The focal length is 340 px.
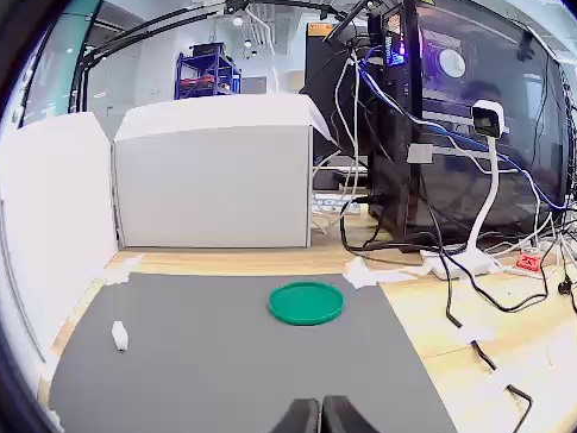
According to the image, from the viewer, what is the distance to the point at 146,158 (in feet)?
1.592

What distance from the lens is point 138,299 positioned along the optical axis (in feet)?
1.242

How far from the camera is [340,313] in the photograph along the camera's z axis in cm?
36.2

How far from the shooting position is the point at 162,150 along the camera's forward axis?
0.482 m

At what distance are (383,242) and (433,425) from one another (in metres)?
0.371

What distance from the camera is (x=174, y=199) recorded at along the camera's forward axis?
1.680 feet

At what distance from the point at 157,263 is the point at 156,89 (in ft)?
14.343

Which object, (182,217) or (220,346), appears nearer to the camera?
(220,346)

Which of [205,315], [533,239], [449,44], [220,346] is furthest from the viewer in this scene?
[533,239]

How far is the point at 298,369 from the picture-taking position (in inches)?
10.73

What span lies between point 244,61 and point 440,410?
5552 millimetres

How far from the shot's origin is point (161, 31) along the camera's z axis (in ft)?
1.541

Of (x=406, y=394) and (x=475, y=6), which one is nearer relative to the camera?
(x=406, y=394)

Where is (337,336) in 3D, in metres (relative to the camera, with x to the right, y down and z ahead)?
(0.047, 0.121, 0.321)

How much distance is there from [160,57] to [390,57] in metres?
4.468

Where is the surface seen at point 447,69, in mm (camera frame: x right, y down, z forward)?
(242, -233, 419)

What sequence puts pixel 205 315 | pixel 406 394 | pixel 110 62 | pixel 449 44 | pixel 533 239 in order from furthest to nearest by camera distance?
pixel 110 62 → pixel 533 239 → pixel 449 44 → pixel 205 315 → pixel 406 394

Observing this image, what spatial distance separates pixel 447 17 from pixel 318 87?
309mm

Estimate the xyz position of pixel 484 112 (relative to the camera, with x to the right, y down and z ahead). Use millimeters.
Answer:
(272, -150, 376)

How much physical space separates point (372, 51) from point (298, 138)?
25.1cm

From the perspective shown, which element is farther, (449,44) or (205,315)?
(449,44)

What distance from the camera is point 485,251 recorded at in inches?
19.32

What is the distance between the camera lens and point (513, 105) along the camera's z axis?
1.427 ft
